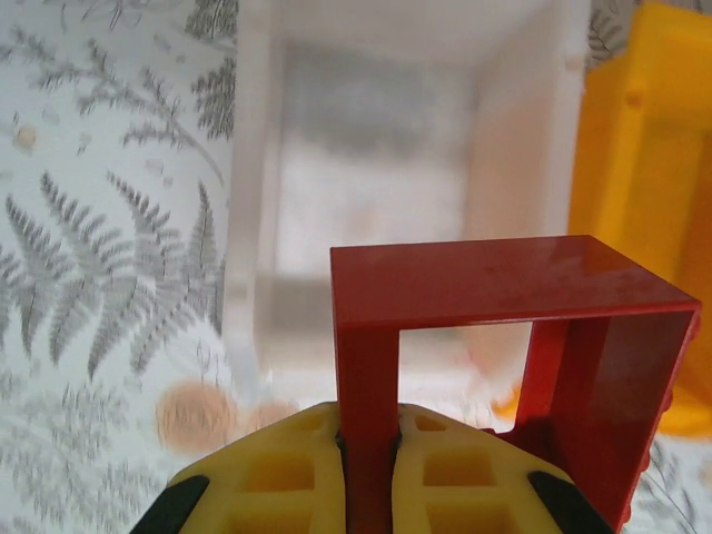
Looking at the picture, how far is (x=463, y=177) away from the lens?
0.231 m

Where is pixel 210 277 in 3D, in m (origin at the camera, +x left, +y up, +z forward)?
(0.075, -0.005, 0.219)

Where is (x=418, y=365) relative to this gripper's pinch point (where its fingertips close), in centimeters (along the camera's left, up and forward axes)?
(-3.0, -1.9, 14.3)

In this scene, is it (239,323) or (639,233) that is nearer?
(239,323)

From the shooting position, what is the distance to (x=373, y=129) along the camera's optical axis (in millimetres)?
222

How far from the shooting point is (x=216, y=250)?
0.218 metres

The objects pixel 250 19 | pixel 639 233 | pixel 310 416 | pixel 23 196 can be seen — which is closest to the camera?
pixel 310 416

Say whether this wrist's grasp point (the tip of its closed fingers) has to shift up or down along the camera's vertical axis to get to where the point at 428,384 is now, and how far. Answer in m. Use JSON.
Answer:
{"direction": "down", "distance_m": 0.030}

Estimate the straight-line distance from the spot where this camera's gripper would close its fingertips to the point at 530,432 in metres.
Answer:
0.043

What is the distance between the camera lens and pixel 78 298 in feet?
0.696

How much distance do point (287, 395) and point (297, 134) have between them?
5.34 inches

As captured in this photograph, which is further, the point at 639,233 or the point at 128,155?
the point at 639,233

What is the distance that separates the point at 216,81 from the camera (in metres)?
0.211

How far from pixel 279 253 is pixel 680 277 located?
0.745 ft

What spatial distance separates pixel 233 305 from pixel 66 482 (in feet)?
0.515

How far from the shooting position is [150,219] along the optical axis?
0.213 meters

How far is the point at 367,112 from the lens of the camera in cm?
22.1

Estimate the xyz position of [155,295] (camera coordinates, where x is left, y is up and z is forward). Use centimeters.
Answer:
(10.3, -1.4, 21.6)

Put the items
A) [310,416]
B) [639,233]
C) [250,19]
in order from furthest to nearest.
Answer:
[639,233], [250,19], [310,416]

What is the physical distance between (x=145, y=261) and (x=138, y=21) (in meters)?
0.115

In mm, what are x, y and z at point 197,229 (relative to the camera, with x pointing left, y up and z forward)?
(81, 19, 216)

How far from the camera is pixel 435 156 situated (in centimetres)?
22.8

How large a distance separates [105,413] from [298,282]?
119 mm

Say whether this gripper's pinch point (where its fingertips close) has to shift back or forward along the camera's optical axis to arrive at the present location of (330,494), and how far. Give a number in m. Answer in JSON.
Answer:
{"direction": "back", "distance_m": 0.036}

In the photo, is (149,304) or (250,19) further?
(149,304)

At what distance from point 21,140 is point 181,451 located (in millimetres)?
171

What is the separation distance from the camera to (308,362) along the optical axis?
229mm
